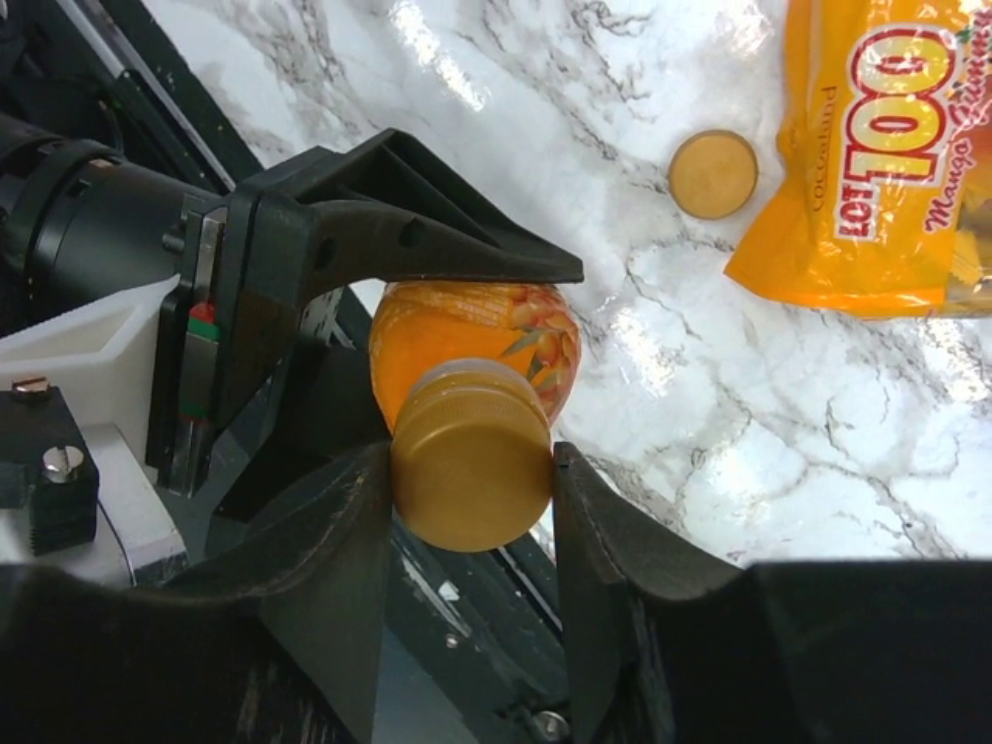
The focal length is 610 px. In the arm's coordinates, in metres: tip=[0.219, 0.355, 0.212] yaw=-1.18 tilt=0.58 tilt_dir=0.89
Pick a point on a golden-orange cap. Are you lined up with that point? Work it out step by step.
Golden-orange cap: pixel (468, 453)
Where the gripper would land: (475, 455)
Gap right in the picture ≈ 0.001 m
Gap up in the picture ≈ 0.005 m
Picture right, in the arm's axes = (cos(yaw), sin(yaw)) = (cos(-1.18), sin(-1.18)) = (0.381, -0.925)
Picture up, in the arm's axes = (-sin(yaw), cos(yaw)) = (0.925, 0.381)
Move = gap right × picture right + gap up × picture up = 0.001 × (0.381, -0.925) + 0.005 × (0.925, 0.381) = (0.005, 0.001) m
Goal = tip + move = (0.219, 0.355) + (0.005, 0.001) = (0.224, 0.356) m
Length of the move = √(0.005² + 0.001²) = 0.005 m
Lined up (within 0.02 m)? 0.005 < 0.02, so yes
